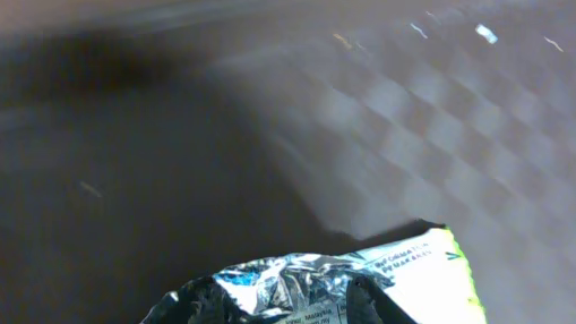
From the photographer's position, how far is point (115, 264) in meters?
0.096

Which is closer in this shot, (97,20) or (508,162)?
(97,20)

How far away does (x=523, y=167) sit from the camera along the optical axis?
0.134 meters

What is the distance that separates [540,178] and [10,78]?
17.3 cm

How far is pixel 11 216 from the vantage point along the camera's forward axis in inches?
3.60

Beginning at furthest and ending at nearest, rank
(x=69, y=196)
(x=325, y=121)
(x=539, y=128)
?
(x=539, y=128) → (x=325, y=121) → (x=69, y=196)

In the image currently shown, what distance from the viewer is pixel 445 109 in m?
0.129

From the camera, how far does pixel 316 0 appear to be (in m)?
0.121

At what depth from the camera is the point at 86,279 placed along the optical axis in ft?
0.306

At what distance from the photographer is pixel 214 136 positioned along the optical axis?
0.108 meters

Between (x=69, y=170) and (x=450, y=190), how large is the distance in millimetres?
117

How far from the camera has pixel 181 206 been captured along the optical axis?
102 mm

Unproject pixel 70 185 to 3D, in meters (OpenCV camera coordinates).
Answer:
(-0.058, 0.006, 0.096)

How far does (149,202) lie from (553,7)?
171 mm

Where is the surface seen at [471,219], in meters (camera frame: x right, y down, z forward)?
(0.062, 0.019, 0.125)

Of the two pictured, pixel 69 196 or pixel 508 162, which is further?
pixel 508 162

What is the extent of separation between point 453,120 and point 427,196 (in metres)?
0.029

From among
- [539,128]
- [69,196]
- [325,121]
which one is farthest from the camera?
[539,128]

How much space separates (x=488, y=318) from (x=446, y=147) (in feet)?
0.190

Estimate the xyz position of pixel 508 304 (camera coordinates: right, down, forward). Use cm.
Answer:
(7.4, 4.8, 12.3)

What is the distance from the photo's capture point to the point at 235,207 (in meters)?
0.106

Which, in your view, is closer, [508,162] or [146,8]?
[146,8]

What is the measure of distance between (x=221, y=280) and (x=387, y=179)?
6.1cm
